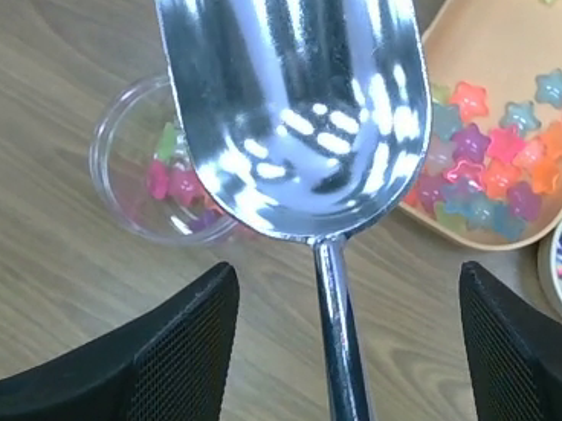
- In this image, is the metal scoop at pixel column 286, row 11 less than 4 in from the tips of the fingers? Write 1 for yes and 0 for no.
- 1
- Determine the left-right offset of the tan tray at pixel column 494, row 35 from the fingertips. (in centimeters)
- Just about 7.6 cm right.
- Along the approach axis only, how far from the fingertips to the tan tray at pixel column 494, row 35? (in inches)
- 7.9 in forward.
